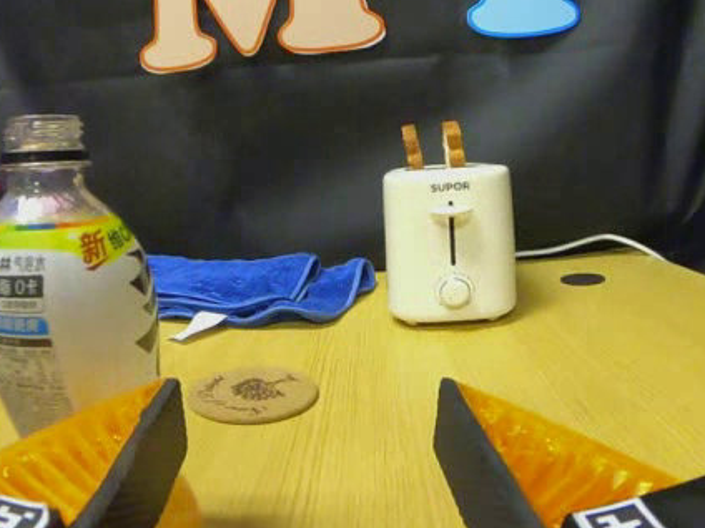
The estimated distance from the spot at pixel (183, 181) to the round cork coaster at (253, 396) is 49.1 cm.
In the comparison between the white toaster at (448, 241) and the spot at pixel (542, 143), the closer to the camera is the white toaster at (448, 241).
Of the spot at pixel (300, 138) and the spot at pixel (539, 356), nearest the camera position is the spot at pixel (539, 356).
